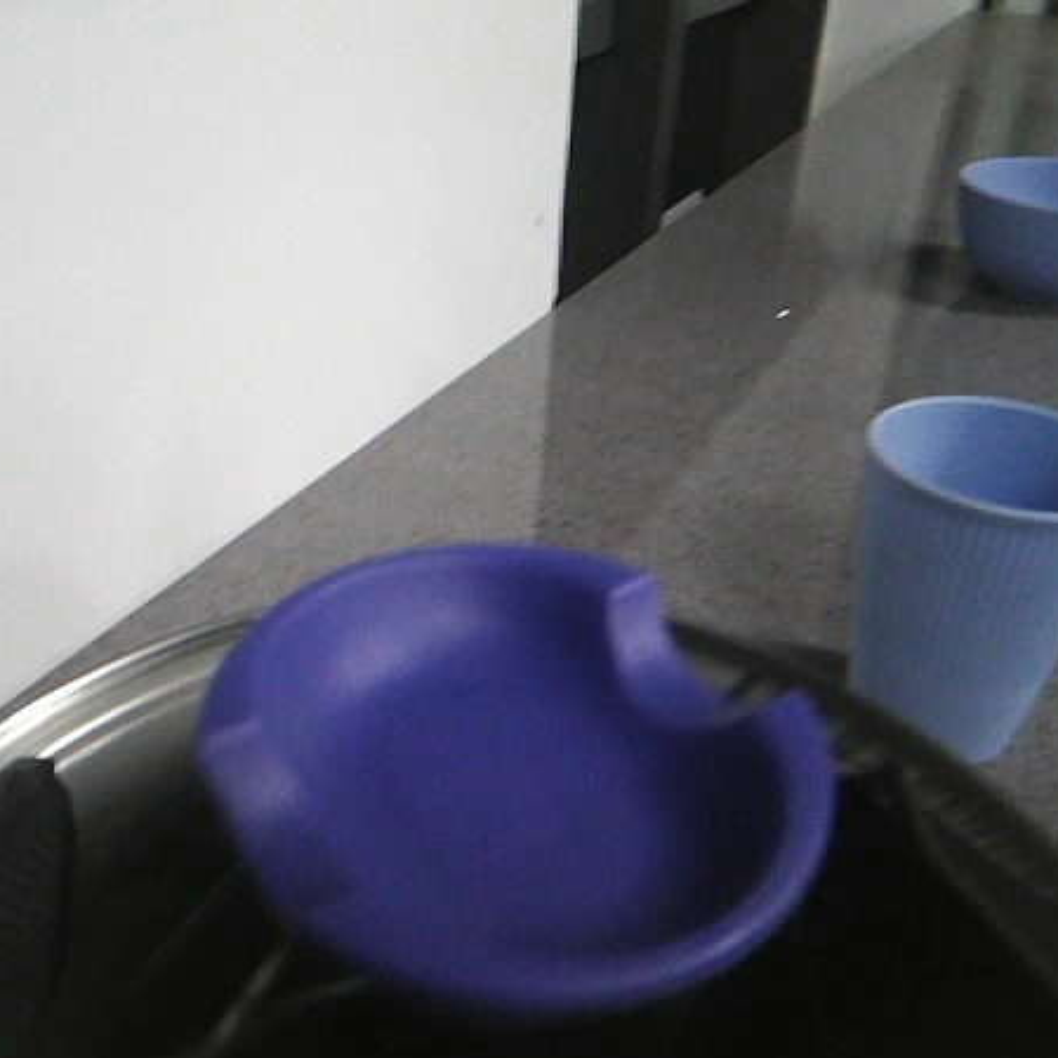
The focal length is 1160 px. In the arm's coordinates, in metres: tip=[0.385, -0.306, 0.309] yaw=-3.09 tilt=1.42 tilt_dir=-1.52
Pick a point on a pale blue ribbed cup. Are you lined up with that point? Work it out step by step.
Pale blue ribbed cup: pixel (1002, 529)
Spot straight below the gripper: (447, 849)
Gap right in the picture ≈ 0.165 m
Gap up in the picture ≈ 0.209 m
Picture right, in the arm's axes = (cos(yaw), sin(yaw)) = (cos(-3.09), sin(-3.09)) = (-0.999, -0.052)
Picture up, in the arm's axes = (-sin(yaw), cos(yaw)) = (0.052, -0.999)
Move = gap right × picture right + gap up × picture up = 0.165 × (-0.999, -0.052) + 0.209 × (0.052, -0.999) = (-0.154, -0.217) m
Target = tip + move = (0.385, -0.306) + (-0.154, -0.217) = (0.231, -0.523) m
Distance to move = √((-0.154)² + (-0.217)²) = 0.266 m
Lined up (within 0.02 m)? 0.266 ≥ 0.02, so no
